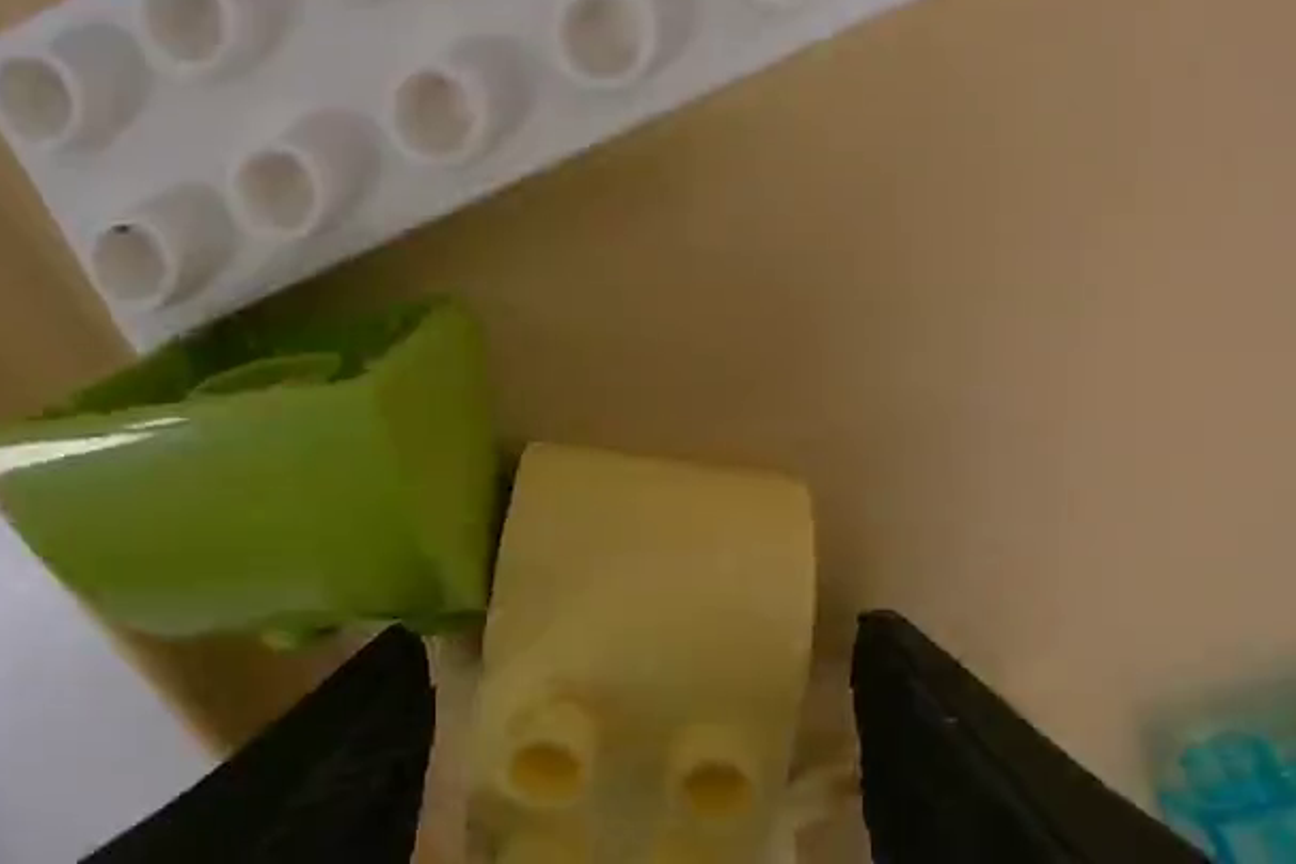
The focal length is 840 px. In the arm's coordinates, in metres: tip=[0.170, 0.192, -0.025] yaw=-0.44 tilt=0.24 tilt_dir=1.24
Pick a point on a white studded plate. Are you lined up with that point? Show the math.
White studded plate: pixel (519, 33)
Going straight down, the gripper lands at: (645, 662)
Offset right in the picture ≈ -0.010 m
Offset up in the picture ≈ 0.067 m
Picture right, in the arm's axes = (cos(yaw), sin(yaw)) = (cos(-0.44), sin(-0.44)) = (0.905, -0.426)
Picture up, in the arm's axes = (-sin(yaw), cos(yaw)) = (0.426, 0.905)
Move = offset right · picture right + offset up · picture up = -0.010 · (0.905, -0.426) + 0.067 · (0.426, 0.905) = (0.019, 0.065) m
Target = tip + move = (0.170, 0.192) + (0.019, 0.065) = (0.189, 0.257) m
Length of the move = √(0.019² + 0.065²) = 0.068 m
Lined up (within 0.02 m)? 0.068 ≥ 0.02, so no
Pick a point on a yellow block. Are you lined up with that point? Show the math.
Yellow block: pixel (656, 555)
Going straight down, the gripper lands at: (645, 662)
Offset right in the picture ≈ 0.001 m
Offset up in the picture ≈ 0.018 m
Picture right, in the arm's axes = (cos(yaw), sin(yaw)) = (cos(-0.44), sin(-0.44)) = (0.905, -0.426)
Picture up, in the arm's axes = (-sin(yaw), cos(yaw)) = (0.426, 0.905)
Move = offset right · picture right + offset up · picture up = 0.001 · (0.905, -0.426) + 0.018 · (0.426, 0.905) = (0.009, 0.016) m
Target = tip + move = (0.170, 0.192) + (0.009, 0.016) = (0.179, 0.208) m
Length of the move = √(0.009² + 0.016²) = 0.018 m
Lined up (within 0.02 m)? 0.018 < 0.02, so yes
